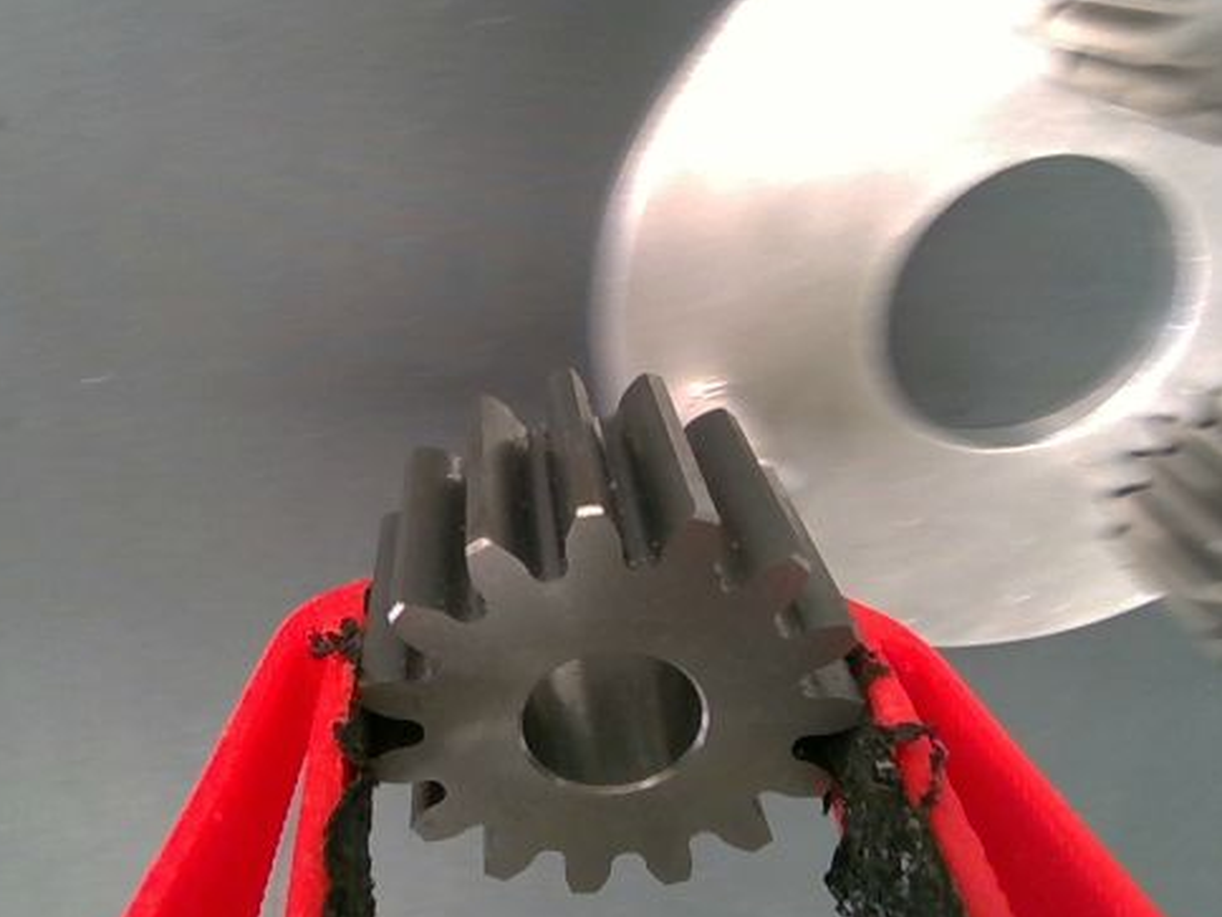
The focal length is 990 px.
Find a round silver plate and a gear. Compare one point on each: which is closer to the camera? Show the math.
Round silver plate: at (869, 84), depth: about 14.3 cm
Gear: at (612, 635), depth: about 7.6 cm
Compare the depths: 7.6 < 14.3
Answer: gear
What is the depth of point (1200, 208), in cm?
15.2
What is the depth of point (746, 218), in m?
0.152
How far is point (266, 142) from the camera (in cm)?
15.2
